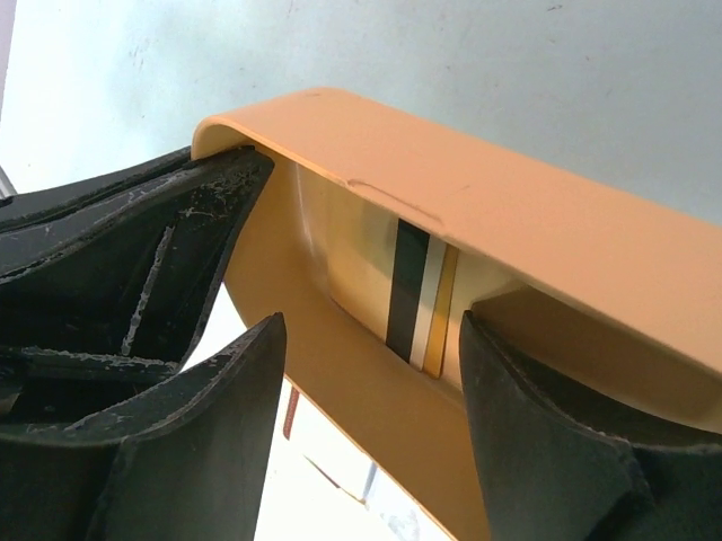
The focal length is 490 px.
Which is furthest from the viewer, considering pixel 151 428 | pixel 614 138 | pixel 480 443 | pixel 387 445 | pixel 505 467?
pixel 614 138

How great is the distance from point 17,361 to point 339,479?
8.02 inches

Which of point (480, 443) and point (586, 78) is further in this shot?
point (586, 78)

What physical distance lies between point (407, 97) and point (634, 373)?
0.187 meters

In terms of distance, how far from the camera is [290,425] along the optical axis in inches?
12.53

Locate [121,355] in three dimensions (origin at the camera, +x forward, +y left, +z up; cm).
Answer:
(15.6, 7.6, -2.7)

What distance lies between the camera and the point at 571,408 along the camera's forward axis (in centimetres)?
7.9

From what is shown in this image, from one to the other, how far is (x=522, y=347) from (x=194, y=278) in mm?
112

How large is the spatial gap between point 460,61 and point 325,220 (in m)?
0.112

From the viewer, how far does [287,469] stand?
1.075ft

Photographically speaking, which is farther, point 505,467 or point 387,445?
point 387,445

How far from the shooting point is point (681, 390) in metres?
0.096

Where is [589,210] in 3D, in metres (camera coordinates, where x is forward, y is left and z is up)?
(0.096, -0.046, 0.012)

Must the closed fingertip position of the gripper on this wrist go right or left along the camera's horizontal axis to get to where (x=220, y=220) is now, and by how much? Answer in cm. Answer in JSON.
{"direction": "left", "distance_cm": 5.1}

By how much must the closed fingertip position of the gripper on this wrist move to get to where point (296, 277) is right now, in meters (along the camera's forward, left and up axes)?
(0.052, 0.030, 0.014)

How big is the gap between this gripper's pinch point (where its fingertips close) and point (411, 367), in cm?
4.0

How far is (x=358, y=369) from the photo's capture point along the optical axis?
0.182m

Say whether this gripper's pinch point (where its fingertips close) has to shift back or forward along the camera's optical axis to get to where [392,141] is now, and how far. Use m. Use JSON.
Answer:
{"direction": "back", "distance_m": 0.026}

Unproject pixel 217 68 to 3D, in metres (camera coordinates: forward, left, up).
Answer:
(0.348, 0.102, 0.144)

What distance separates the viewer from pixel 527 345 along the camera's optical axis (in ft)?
0.417

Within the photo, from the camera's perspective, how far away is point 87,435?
0.062 meters

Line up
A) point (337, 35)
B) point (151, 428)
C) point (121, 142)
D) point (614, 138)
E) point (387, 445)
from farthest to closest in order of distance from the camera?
point (121, 142), point (337, 35), point (614, 138), point (387, 445), point (151, 428)

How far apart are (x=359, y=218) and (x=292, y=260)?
0.150 ft

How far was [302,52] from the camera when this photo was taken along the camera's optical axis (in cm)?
29.4

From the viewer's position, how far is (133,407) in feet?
0.265

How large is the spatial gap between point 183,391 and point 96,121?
46.8cm

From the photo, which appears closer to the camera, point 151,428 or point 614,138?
point 151,428
